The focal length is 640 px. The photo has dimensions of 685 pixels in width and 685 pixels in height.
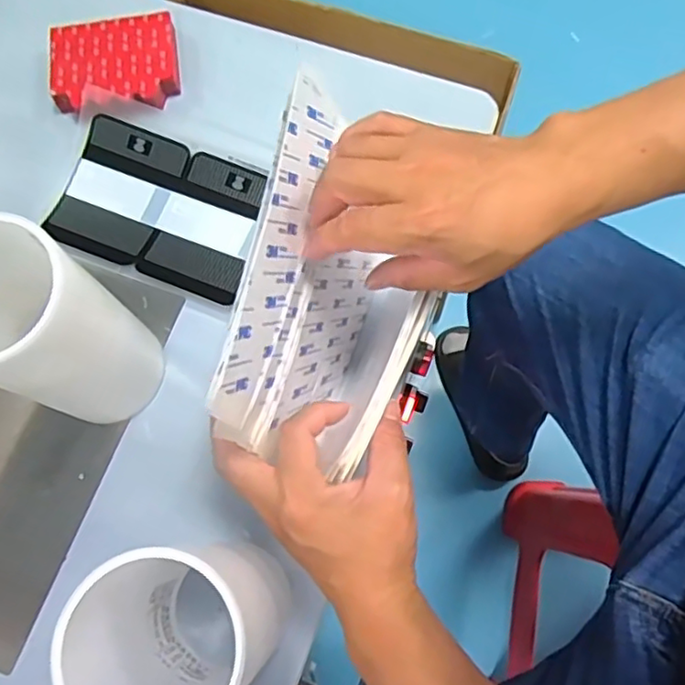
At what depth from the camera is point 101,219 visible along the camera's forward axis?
1.775 ft

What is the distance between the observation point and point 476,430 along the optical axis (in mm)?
908

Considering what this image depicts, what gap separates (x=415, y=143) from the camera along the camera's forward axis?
0.340 metres

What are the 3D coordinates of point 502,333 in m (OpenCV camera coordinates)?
(0.153, -0.008, 0.611)

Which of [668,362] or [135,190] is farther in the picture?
[135,190]

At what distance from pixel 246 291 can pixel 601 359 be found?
32.2 cm

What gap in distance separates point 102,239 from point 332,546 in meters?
0.336

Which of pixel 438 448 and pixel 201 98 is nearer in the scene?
pixel 201 98

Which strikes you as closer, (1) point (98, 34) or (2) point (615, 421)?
(2) point (615, 421)

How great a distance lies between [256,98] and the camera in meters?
0.568

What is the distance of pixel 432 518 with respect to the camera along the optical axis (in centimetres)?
94.5

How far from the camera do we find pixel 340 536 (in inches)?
13.44

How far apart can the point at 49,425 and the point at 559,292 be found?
0.425 metres

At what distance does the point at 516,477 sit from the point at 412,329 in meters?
0.715

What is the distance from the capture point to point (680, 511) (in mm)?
439

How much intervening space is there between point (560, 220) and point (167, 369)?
1.049 feet

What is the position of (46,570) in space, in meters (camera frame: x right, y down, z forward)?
(-0.217, 0.167, 0.467)

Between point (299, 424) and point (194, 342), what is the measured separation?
189 mm

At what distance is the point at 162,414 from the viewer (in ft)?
1.622

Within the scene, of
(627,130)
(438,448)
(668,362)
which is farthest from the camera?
(438,448)

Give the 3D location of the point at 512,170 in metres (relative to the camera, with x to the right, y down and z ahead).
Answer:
(0.088, -0.089, 0.329)

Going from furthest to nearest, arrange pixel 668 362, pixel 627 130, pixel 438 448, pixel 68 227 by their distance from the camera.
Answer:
1. pixel 438 448
2. pixel 68 227
3. pixel 668 362
4. pixel 627 130

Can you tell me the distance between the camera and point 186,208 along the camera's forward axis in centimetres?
54.4
